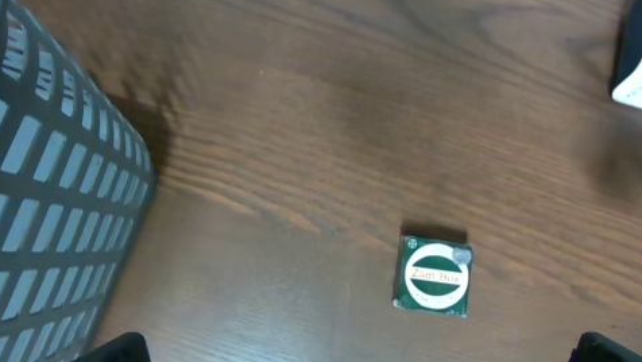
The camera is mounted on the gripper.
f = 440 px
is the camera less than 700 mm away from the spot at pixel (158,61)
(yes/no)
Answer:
yes
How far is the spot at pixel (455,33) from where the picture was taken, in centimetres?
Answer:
45 cm
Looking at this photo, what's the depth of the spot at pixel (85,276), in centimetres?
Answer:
31 cm
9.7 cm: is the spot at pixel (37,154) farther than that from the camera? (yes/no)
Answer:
yes
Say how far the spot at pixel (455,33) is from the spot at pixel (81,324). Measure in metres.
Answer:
0.42 m
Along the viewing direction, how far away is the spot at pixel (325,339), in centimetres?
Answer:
39 cm
